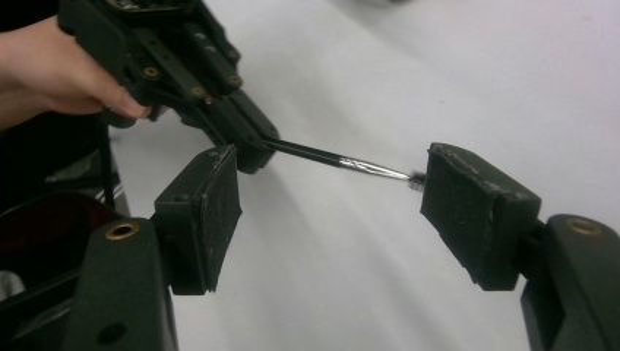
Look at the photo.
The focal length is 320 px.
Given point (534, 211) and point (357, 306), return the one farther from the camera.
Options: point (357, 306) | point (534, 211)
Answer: point (357, 306)
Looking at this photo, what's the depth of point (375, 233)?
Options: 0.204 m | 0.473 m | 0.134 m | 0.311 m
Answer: 0.204 m
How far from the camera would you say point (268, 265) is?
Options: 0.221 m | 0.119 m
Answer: 0.221 m
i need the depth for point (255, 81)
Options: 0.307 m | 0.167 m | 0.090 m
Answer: 0.307 m
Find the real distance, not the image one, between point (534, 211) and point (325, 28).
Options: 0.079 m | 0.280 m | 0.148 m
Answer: 0.280 m
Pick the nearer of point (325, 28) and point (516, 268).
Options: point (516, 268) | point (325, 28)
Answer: point (516, 268)
